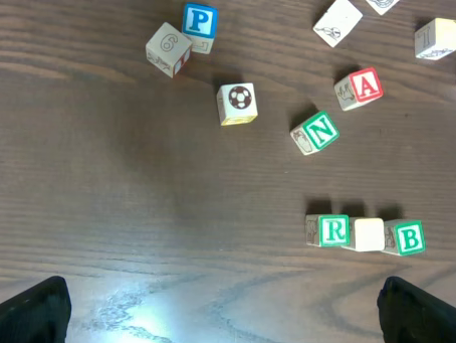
The block at 438,36 lies at roughly 33.4 cm from the camera.
In the end effector frame, the vertical misalignment between the approach axis and the block at 438,36 is 6.0 cm up.
Compared with the jaws, the block at 438,36 is off to the right.
